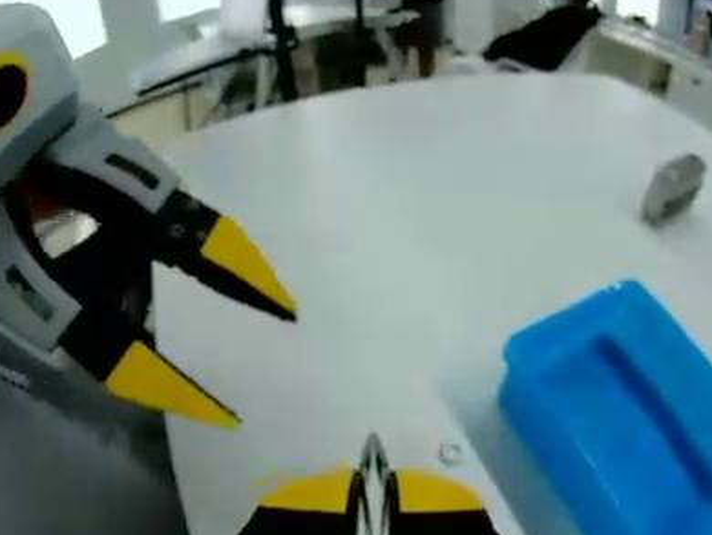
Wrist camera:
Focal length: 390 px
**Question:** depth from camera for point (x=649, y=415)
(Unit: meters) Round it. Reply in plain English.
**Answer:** Around 0.2 m.

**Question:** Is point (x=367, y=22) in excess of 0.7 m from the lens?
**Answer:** yes

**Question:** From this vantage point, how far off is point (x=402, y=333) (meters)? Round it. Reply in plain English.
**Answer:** Roughly 0.3 m.

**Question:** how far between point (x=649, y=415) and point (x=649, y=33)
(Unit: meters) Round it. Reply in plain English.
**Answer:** Estimated: 4.5 m.

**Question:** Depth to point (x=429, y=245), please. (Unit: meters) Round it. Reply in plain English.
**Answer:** The depth is 0.3 m.

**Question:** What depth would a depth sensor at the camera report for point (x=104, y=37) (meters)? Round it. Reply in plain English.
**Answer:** Point (x=104, y=37) sits about 2.8 m away.

